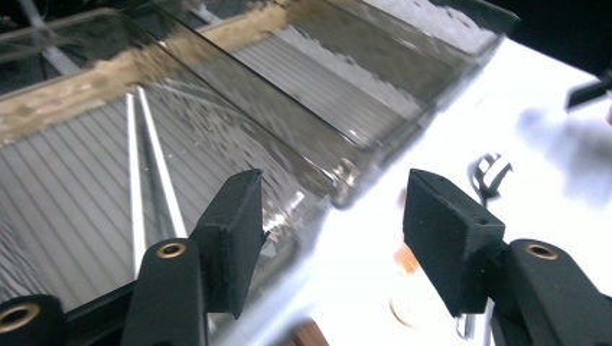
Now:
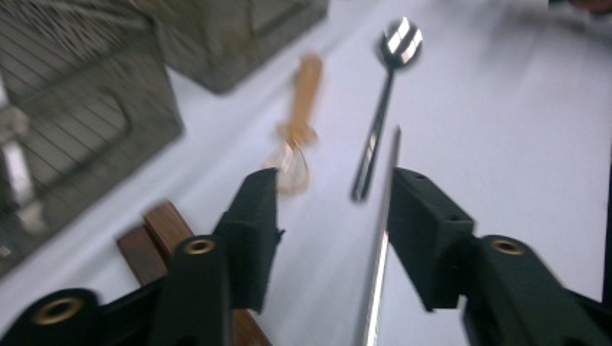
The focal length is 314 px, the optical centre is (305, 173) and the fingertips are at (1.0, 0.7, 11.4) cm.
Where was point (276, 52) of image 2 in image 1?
[384, 169]
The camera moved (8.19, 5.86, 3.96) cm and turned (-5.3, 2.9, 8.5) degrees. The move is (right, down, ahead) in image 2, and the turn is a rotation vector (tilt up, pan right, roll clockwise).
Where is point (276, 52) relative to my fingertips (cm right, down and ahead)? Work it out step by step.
Same point in image 1: (384, 169)
Lens distortion: small
Without the rotation = (384, 169) rotated by (5.3, -2.9, -8.5) degrees = (364, 130)
Disparity in x = 364 − 276 = 88 px
Pixels from centre = 364 − 305 = 59 px
Depth = (focal length × move right − pixels from centre × move ahead) ÷ disparity = (314 × 8.19 − 59 × 3.96) ÷ 88 = (2571.66 − 233.64) ÷ 88 = 2338.02 ÷ 88 = 26.6 cm
Right of the camera = (x − centre x) × depth ÷ focal length = (276 − 305) × 26.6 ÷ 314 = -2.5 cm
Down from the camera = (y − centre y) × depth ÷ focal length = (52 − 173) × 26.6 ÷ 314 = -10.3 cm
From the fingertips = (right, down, depth) − fingertips = (-2.5, -10.3, 26.6) − (1.0, 0.7, 11.4) = (-3.5, -11.0, 15.2) cm
Between the fingers? no
